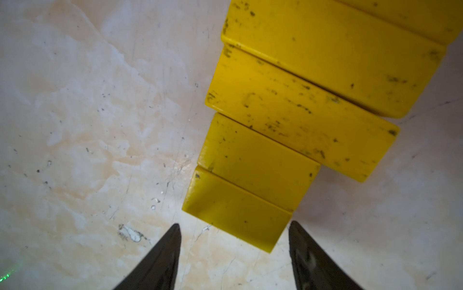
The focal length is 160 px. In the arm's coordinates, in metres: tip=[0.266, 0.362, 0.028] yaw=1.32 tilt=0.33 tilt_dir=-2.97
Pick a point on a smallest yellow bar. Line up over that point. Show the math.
Smallest yellow bar: pixel (238, 210)
Going straight down, the gripper lands at: (234, 232)
Gap right in the image ≈ 0.002 m
Gap up in the image ≈ 0.013 m
Image right, in the arm's axes = (cos(yaw), sin(yaw)) = (cos(1.32), sin(1.32)) = (0.248, 0.969)
Image up, in the arm's axes = (-sin(yaw), cos(yaw)) = (-0.969, 0.248)
Move = gap right × image right + gap up × image up = 0.002 × (0.248, 0.969) + 0.013 × (-0.969, 0.248) = (-0.012, 0.005) m
Goal = tip + move = (0.266, 0.362) + (-0.012, 0.005) = (0.254, 0.367) m
Distance to move = √((-0.012)² + 0.005²) = 0.013 m
Lined up before the move (within 0.02 m)? 0.013 < 0.02, so yes
